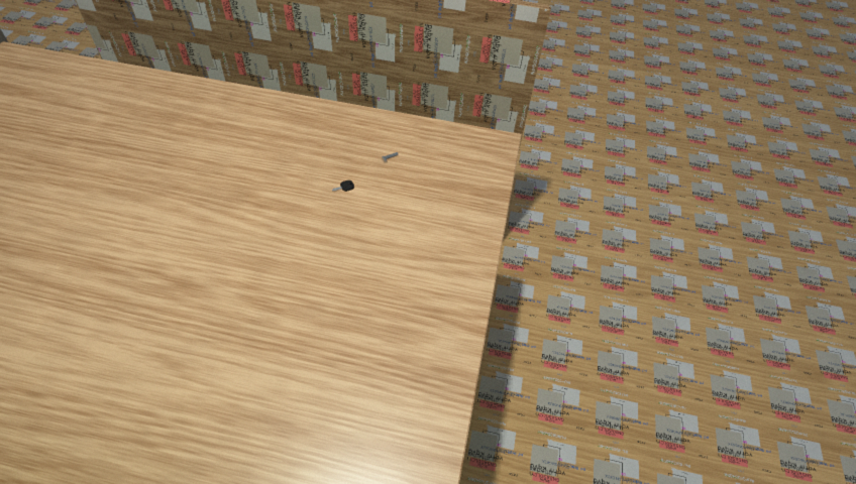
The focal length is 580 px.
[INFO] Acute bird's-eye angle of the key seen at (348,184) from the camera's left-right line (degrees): 28
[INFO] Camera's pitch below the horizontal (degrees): 51
